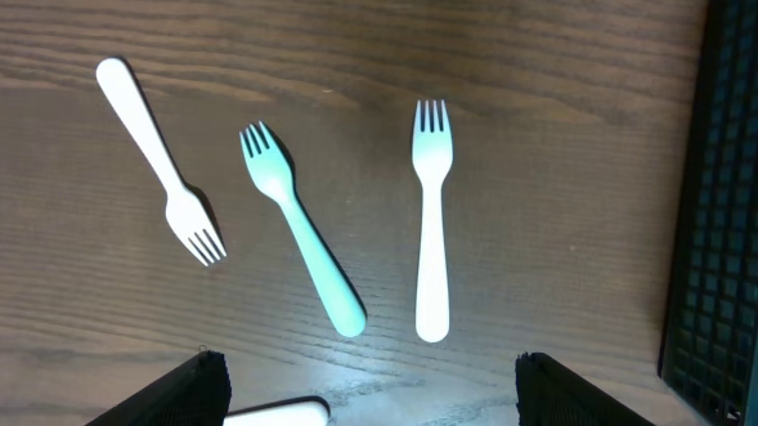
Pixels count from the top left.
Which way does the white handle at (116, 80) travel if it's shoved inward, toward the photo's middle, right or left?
Right
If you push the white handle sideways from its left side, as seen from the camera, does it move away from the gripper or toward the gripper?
Toward the gripper
